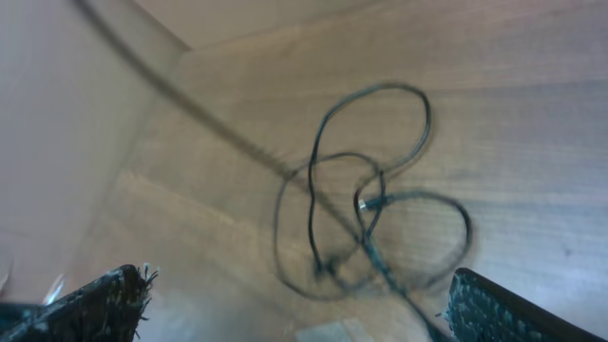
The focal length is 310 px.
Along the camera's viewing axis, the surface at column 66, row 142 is 28.3 inches out.
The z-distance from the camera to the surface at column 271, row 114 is 20.1 inches.
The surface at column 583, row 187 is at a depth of 9.1 inches.
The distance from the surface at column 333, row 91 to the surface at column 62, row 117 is 25.8 inches.
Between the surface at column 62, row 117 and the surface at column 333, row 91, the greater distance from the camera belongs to the surface at column 62, row 117.
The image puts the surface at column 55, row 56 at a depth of 26.8 inches.
